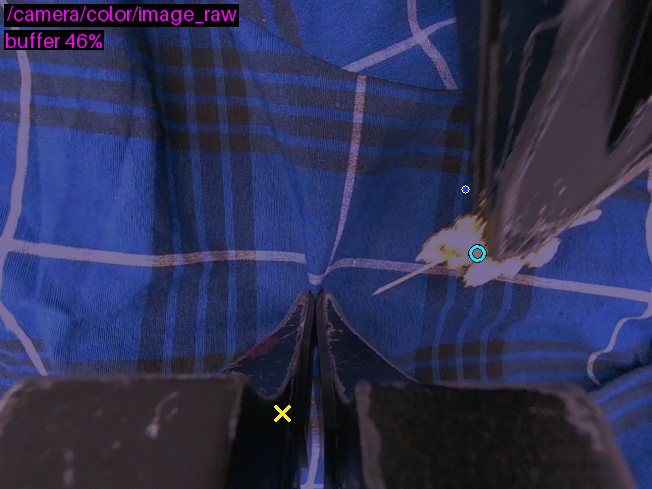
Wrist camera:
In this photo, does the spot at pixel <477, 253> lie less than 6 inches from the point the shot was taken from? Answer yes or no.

yes

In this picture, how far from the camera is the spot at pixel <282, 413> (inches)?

1.7 inches

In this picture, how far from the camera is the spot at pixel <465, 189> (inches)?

5.5 inches

